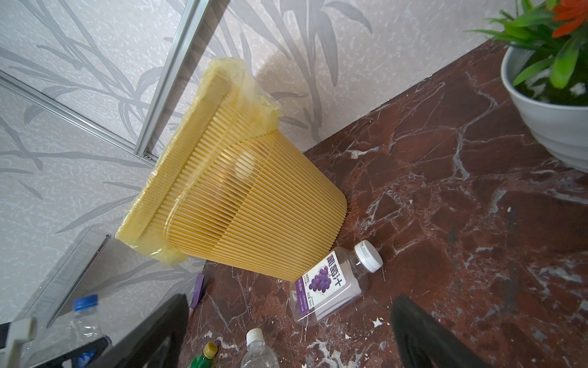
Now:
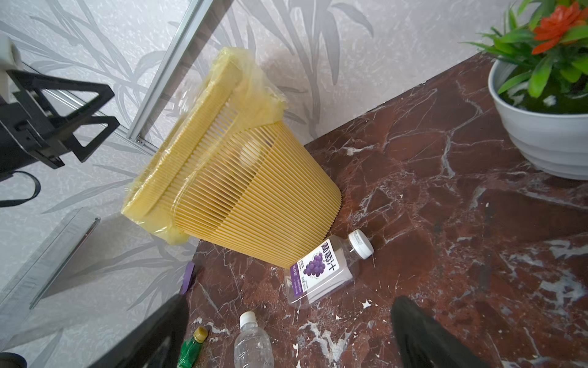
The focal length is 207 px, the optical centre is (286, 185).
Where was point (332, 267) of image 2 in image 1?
[338, 282]
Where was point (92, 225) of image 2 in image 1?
[104, 242]
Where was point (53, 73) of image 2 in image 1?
[62, 97]
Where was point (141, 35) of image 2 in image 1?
[139, 53]
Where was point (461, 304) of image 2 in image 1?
[485, 326]
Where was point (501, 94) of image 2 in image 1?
[517, 85]
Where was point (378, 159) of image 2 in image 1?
[384, 161]
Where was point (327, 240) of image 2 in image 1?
[332, 252]
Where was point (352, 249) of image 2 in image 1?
[358, 262]
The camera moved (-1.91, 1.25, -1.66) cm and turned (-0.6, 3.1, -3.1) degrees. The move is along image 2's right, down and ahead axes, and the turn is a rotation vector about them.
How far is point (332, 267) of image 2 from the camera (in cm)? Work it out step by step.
In image 1: (338, 282)
Lens distortion: small, but non-square pixels can throw off triangulation
Estimated depth ≈ 31.6 cm
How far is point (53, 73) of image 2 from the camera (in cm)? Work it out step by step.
In image 1: (62, 97)
Lens distortion: small, but non-square pixels can throw off triangulation
Estimated depth ≈ 64.6 cm
